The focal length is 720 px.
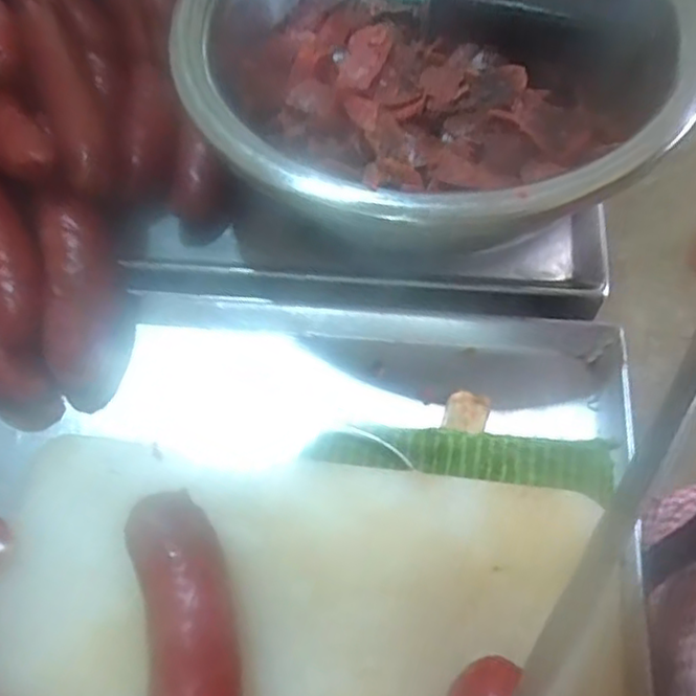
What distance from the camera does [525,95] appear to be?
36.8cm

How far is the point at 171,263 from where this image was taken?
1.422 feet

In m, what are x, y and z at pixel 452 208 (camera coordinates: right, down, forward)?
(0.048, -0.063, 0.324)

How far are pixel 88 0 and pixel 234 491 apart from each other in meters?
0.386

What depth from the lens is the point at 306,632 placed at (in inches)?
13.19

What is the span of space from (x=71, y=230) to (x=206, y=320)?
9.0 cm

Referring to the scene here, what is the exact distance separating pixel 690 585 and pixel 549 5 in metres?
0.297

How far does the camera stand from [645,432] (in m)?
1.331

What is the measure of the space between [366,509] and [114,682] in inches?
5.27

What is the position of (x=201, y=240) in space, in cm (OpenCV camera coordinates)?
(-9.0, -6.7, 44.5)

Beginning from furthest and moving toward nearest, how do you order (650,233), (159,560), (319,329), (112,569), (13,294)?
1. (650,233)
2. (319,329)
3. (13,294)
4. (112,569)
5. (159,560)

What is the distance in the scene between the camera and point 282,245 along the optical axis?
17.47 inches

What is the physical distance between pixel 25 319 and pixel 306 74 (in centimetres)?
21.0

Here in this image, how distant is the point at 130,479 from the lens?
0.372m

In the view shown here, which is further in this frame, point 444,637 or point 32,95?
point 32,95

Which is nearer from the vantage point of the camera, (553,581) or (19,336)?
(553,581)

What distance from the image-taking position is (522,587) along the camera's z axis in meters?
0.339

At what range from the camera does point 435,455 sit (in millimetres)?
381

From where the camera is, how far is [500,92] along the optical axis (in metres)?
0.372

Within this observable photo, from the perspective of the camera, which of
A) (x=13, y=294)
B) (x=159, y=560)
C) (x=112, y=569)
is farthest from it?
(x=13, y=294)

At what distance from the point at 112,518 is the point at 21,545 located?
4.4 cm

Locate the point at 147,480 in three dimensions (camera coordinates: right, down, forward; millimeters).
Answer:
(-101, 67, 371)

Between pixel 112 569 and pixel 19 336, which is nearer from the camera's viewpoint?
pixel 112 569
